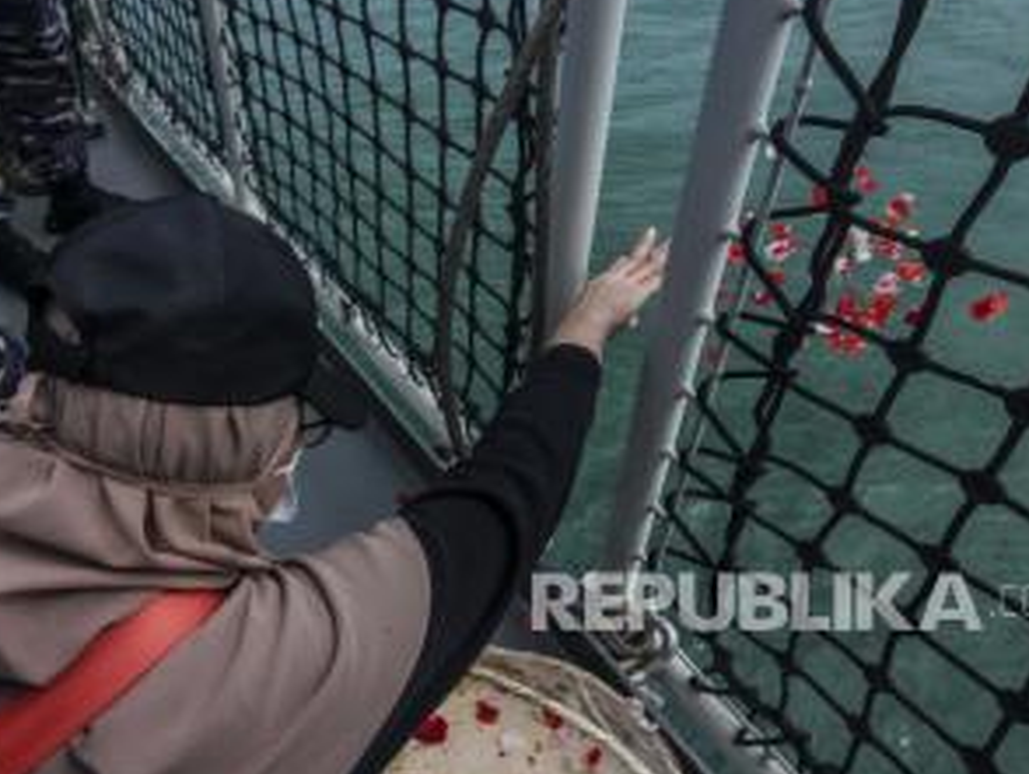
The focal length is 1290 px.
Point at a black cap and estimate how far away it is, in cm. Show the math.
Position in the image: (187, 309)
Endpoints: (50, 271), (358, 387)
Apparent span = sqrt((358 - 50)^2 + (387 - 271)^2) = 329 px
Real span ≈ 24.4 cm
Depth = focal length * real span / apparent span = 1290 * 24.4 / 329 = 95.7 cm
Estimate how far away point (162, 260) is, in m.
0.963
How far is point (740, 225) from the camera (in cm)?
128.1
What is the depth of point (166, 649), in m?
0.910
